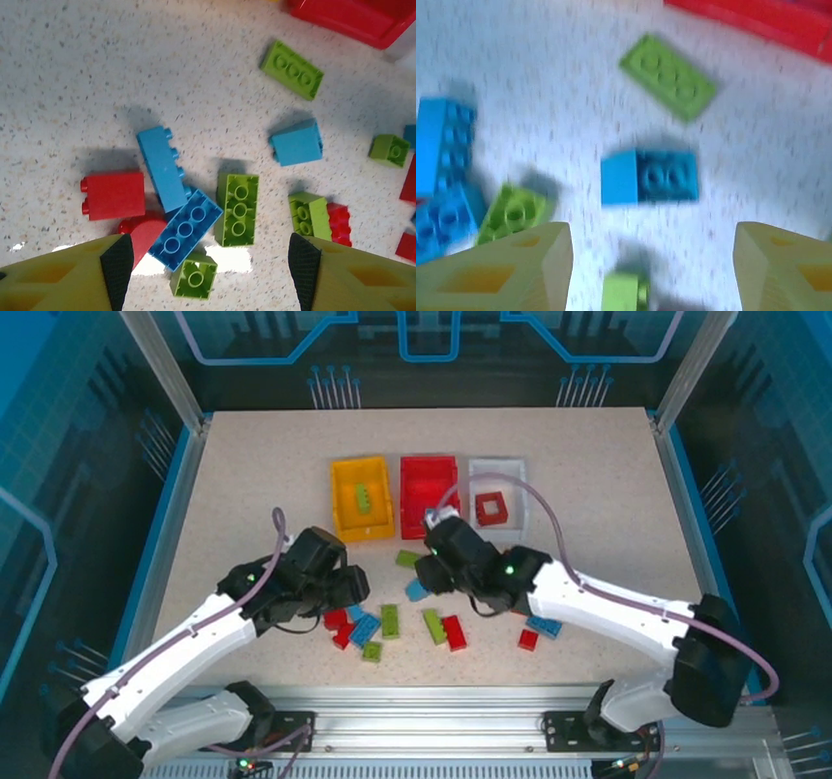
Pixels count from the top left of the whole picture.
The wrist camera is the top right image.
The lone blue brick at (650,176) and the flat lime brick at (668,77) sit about 0.071 m from each other.
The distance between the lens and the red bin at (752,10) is 0.234 m.
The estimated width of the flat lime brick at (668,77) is 0.033 m.
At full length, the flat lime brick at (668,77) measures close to 0.067 m.
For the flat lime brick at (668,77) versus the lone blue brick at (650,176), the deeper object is the flat lime brick.
